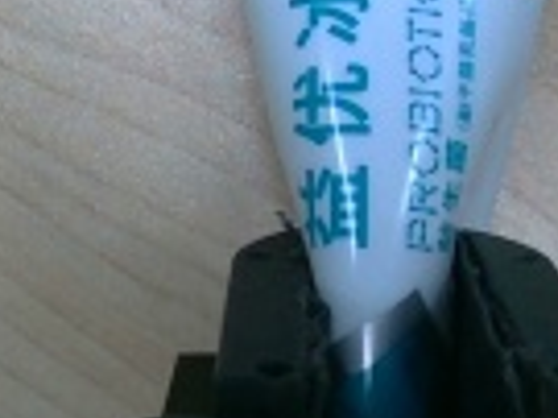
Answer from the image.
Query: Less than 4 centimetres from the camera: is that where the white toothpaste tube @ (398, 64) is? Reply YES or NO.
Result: NO
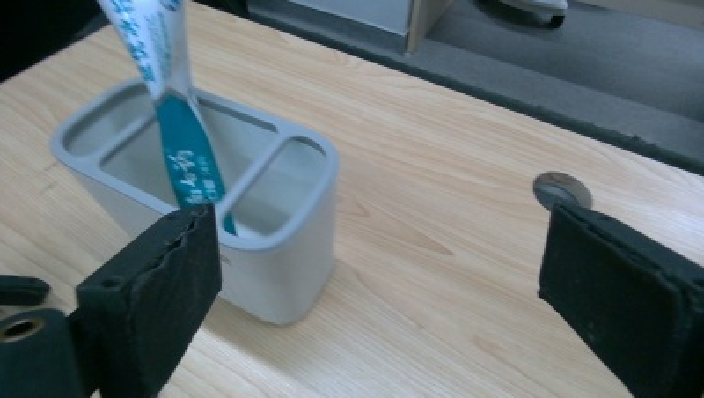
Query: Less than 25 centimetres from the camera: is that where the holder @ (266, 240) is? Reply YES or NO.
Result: YES
